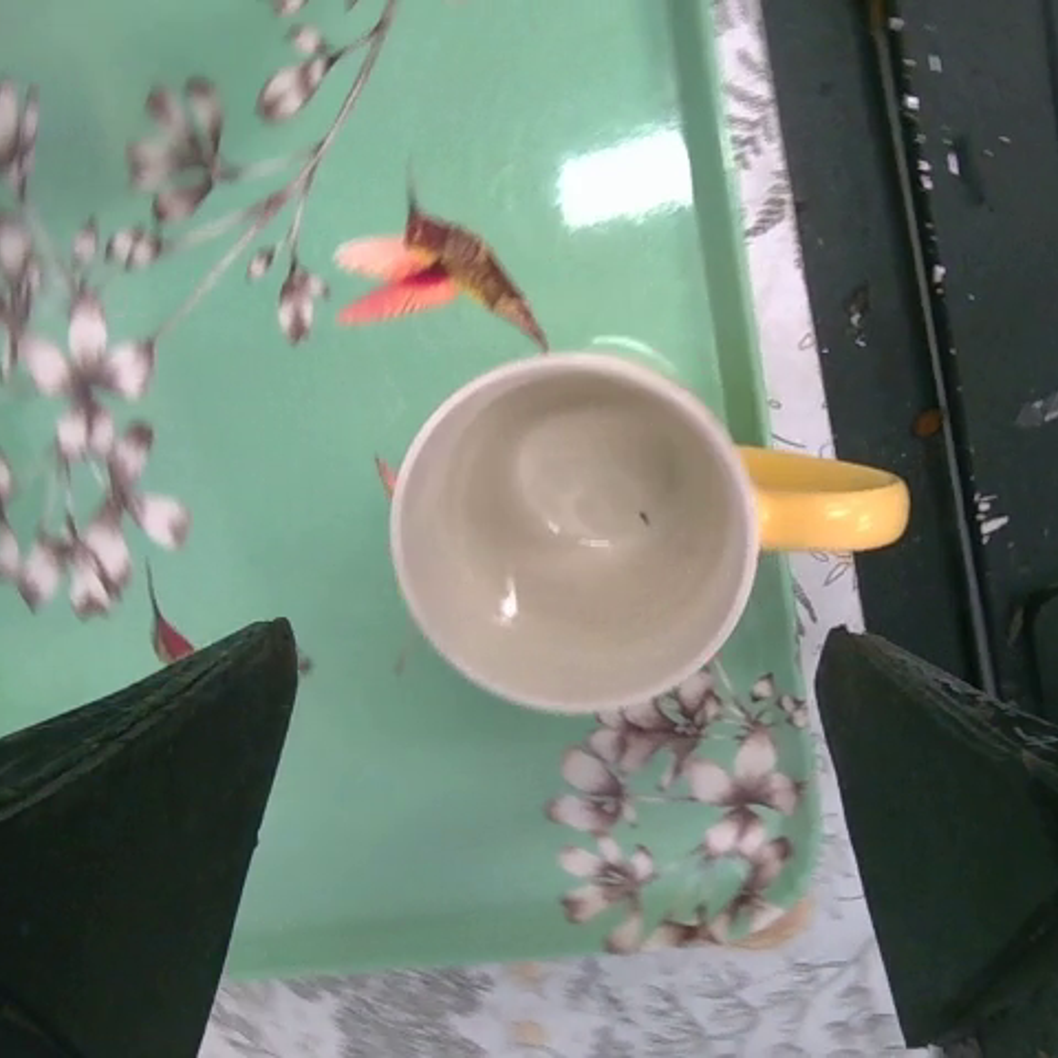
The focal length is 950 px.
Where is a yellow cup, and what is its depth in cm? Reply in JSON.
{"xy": [587, 512], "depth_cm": 30.6}
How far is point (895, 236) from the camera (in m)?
0.299
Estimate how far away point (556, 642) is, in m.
0.237
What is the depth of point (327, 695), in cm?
33.8
